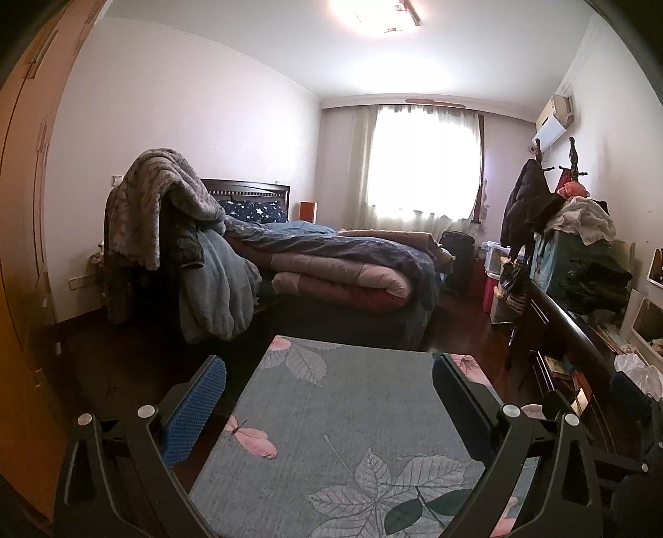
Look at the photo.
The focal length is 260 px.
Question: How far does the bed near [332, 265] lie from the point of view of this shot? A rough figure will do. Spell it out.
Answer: ninety-three centimetres

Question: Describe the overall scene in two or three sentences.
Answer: This is a cluttered bedroom with a bed piled with bedding and a bright, curtained window behind it. Clothes and blankets are heaped on the left and on a stand at the right, near an air conditioner on the wall. In the foreground, robot grippers are in front of a flat surface with a leaf and flower pattern.

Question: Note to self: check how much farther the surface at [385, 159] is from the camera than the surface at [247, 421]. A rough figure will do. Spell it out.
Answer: two hundred seventy-three centimetres

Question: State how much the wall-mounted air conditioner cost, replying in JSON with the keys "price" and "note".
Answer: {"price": null, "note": "The price can't be told from the photo."}

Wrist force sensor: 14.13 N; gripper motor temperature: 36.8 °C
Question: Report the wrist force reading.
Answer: 14.13 N

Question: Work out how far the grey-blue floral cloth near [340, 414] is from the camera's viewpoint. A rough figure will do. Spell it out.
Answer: forty-three centimetres

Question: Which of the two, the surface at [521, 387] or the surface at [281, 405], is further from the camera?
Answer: the surface at [521, 387]

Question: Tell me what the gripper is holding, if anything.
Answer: Nothing that I can see.

